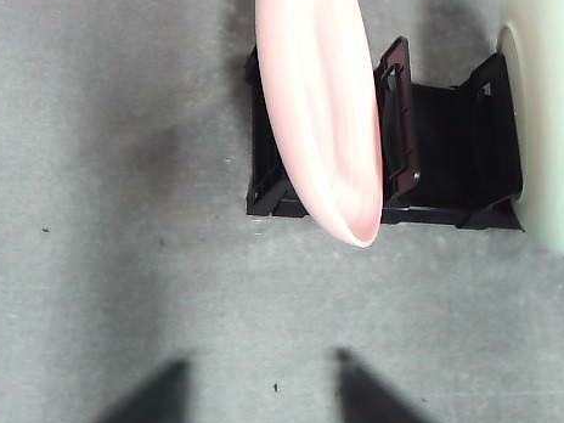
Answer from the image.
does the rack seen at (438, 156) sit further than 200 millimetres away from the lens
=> yes
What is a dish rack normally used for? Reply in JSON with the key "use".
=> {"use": "holding dishes upright to dry or store"}
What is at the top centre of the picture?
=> A pink dish
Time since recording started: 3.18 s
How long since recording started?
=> It has been 3.18 s since recording started.
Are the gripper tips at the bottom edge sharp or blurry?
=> Blurry, out of focus
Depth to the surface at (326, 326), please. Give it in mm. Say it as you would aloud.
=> three hundred eighty-eight millimetres
